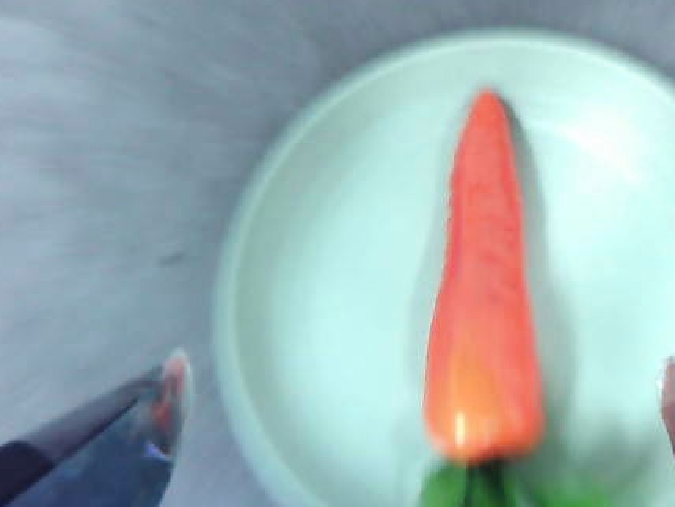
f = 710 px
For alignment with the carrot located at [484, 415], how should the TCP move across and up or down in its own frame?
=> 0.7 inches right / 2.4 inches down
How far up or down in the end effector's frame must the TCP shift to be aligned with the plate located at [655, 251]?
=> 1.0 inches down
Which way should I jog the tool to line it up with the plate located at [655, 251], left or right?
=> Right
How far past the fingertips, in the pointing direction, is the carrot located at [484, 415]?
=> About 3.0 inches
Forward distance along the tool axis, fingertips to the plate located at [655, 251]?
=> About 4.9 inches
